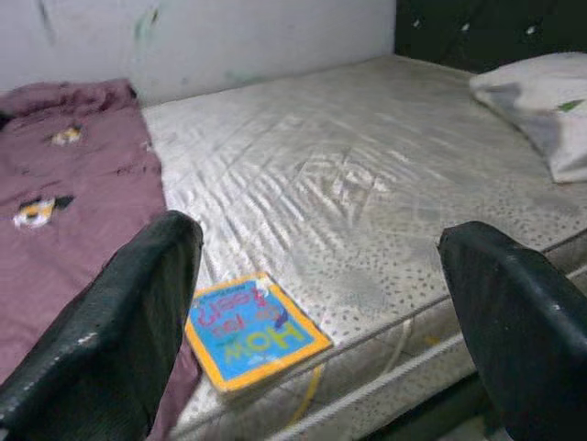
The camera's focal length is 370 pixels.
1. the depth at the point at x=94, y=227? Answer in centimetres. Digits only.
75.6
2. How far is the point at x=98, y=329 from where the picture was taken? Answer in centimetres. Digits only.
5.7
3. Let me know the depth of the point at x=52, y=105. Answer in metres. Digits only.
1.296
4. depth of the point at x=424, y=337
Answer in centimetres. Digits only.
54.4
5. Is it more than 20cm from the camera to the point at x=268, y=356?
Yes.
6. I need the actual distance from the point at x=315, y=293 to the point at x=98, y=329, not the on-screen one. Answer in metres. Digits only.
0.552
